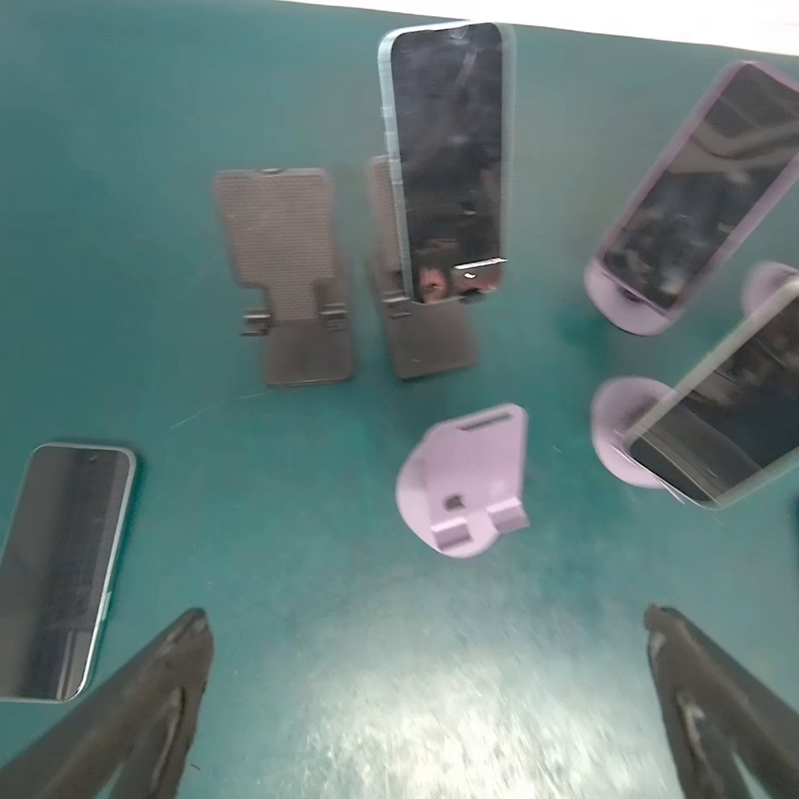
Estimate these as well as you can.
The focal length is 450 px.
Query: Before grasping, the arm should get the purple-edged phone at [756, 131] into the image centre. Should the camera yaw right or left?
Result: Right
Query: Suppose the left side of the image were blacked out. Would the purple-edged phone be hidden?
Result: No
